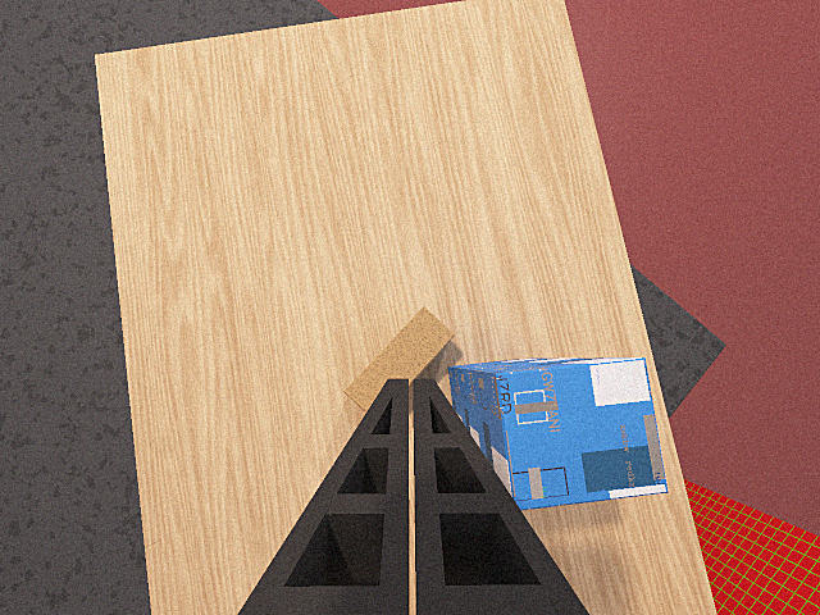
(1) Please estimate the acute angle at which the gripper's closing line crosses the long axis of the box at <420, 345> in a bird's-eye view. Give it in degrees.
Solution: 47
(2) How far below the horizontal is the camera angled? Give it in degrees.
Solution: 83
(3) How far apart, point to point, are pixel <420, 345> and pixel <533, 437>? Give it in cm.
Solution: 12.7
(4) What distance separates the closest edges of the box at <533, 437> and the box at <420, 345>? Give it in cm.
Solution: 1.3
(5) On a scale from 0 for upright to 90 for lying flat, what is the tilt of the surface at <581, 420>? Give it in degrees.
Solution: 90
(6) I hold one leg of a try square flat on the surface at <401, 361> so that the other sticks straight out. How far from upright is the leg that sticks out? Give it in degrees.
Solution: 0
